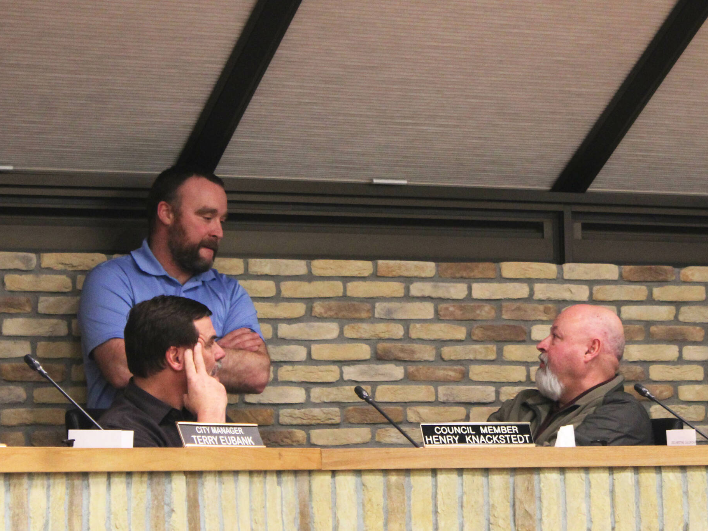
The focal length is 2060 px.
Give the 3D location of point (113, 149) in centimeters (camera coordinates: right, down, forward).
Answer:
(-83, -40, 716)

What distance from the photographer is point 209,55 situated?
6648 millimetres

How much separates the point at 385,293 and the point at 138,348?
8.83ft

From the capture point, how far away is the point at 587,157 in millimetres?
7766

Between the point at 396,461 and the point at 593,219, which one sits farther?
the point at 593,219

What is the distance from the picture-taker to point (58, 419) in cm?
721

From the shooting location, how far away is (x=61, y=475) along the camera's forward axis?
3.55 m

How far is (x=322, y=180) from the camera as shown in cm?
764

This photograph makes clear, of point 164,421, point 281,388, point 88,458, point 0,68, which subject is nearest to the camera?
point 88,458

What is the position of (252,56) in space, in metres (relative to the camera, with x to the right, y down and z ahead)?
(-0.33, -0.67, 6.62)

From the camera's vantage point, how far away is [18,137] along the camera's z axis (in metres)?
6.93

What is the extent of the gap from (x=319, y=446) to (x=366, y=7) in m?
1.90

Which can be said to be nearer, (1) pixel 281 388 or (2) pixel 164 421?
(2) pixel 164 421

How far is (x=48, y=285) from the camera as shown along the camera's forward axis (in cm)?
731

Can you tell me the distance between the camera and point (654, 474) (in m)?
4.14

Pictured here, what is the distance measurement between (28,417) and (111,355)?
0.80m

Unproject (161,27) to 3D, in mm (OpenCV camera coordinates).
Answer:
(-599, -740, 6410)

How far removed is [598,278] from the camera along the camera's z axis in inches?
324

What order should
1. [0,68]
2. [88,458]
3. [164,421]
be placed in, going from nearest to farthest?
1. [88,458]
2. [164,421]
3. [0,68]

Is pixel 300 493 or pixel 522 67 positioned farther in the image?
pixel 522 67

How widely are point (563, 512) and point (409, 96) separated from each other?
325cm

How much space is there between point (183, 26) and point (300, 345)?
5.54 ft

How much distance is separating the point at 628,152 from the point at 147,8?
225 centimetres
